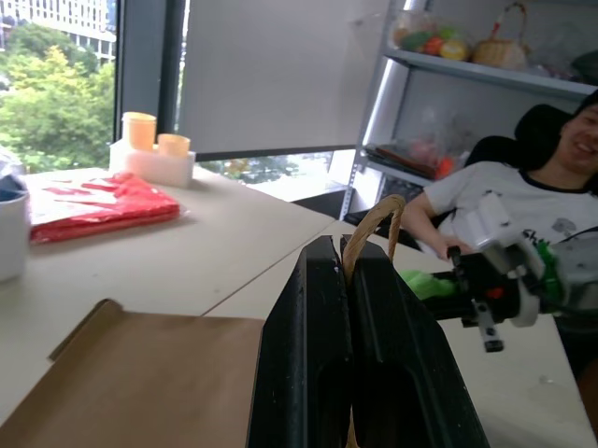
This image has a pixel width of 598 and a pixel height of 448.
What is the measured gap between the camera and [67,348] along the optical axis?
0.278 m

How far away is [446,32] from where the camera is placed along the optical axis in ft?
3.903

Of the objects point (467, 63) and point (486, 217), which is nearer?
point (486, 217)

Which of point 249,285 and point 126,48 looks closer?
point 249,285

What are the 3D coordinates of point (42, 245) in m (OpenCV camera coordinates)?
(-0.314, 0.027, 0.450)

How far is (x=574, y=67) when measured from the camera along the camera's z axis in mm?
1196

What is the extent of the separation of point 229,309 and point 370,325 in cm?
37.1

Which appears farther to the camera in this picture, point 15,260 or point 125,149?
point 125,149

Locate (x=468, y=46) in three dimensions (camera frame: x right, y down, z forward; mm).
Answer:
(544, -572, 1186)

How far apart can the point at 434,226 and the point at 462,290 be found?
2.371ft

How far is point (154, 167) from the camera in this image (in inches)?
27.08

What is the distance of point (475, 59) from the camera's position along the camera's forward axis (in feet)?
3.913

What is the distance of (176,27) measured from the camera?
93.4 centimetres

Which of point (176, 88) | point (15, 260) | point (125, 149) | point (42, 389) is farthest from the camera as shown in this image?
point (176, 88)

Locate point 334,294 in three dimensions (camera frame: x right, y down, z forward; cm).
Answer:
(0.7, 1.3, 6.8)

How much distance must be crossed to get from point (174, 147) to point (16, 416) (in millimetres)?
548

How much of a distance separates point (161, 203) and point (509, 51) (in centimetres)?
113.8

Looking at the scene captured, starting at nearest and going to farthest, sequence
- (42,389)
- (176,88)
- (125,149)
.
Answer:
(42,389) → (125,149) → (176,88)

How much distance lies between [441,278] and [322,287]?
26.3 centimetres

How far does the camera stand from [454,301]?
0.290 metres

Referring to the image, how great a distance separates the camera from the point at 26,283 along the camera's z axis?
0.383 m

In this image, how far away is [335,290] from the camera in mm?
69

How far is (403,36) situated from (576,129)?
2.040 feet
